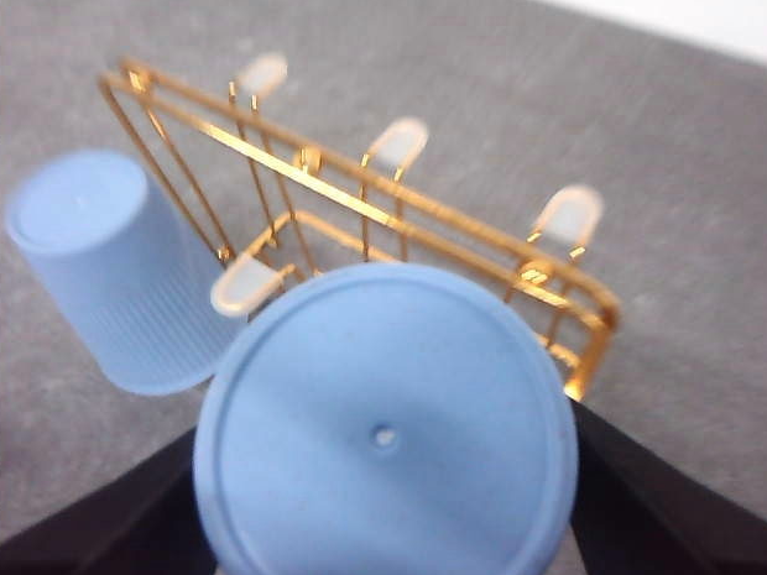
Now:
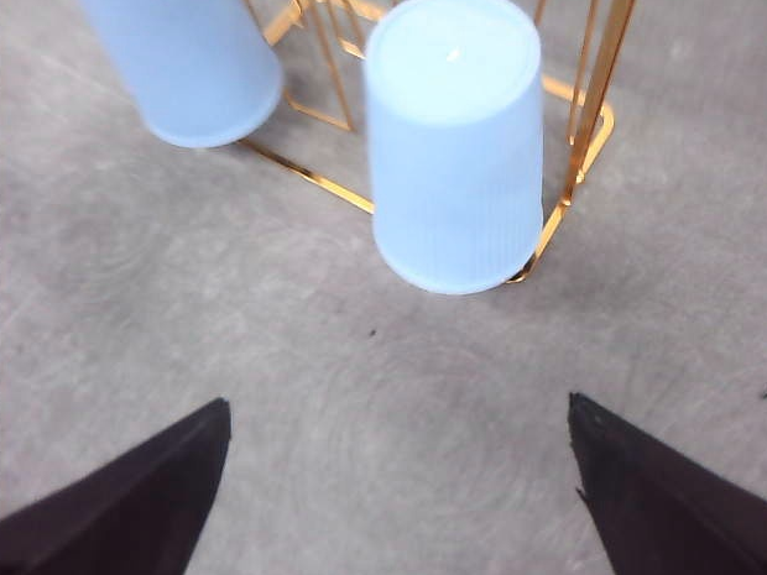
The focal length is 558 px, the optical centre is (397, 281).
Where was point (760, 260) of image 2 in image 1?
hidden
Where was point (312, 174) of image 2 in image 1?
hidden
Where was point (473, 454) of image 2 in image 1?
out of view
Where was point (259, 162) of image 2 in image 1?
hidden
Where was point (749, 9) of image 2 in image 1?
[711, 259]
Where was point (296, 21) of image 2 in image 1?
[270, 238]
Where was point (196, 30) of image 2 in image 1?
[154, 307]
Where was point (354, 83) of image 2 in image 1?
hidden
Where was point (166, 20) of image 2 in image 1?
[123, 304]
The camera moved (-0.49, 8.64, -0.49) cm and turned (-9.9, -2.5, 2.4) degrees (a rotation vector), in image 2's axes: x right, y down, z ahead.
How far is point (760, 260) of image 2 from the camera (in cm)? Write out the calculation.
In image 1: hidden, so can't triangulate
Estimated depth ≈ 29.1 cm
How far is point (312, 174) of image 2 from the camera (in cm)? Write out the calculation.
In image 1: hidden, so can't triangulate
Estimated depth ≈ 34.3 cm
